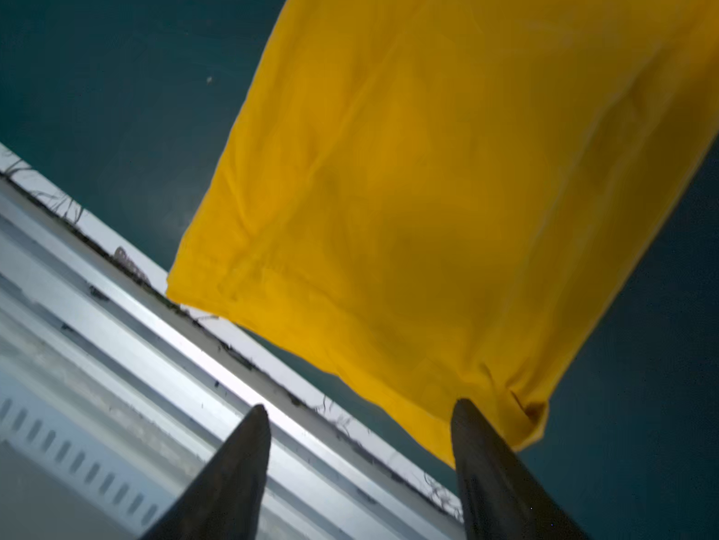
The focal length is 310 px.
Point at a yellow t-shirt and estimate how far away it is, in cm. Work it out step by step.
Position in the image: (470, 140)
Endpoints: (277, 23), (648, 243)
Apparent span = √((648 − 277)² + (243 − 23)²) = 431 px
Actual span ≈ 21.3 cm
Distance from the camera = focal length × actual span ÷ apparent span = 310 × 21.3 ÷ 431 = 15.3 cm
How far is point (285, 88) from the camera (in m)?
0.153
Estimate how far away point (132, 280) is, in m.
0.181
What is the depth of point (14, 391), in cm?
19.3
